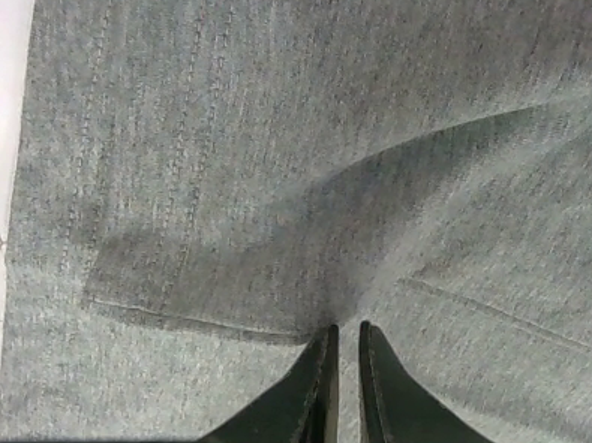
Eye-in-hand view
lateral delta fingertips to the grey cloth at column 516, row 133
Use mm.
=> Maybe 41 mm right.
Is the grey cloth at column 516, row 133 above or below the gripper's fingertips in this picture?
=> In the picture, the grey cloth at column 516, row 133 is above the gripper's fingertips.
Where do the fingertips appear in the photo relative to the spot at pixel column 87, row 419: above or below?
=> In the photo, the fingertips are above the spot at pixel column 87, row 419.
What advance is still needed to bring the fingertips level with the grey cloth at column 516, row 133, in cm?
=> Approximately 3.3 cm.
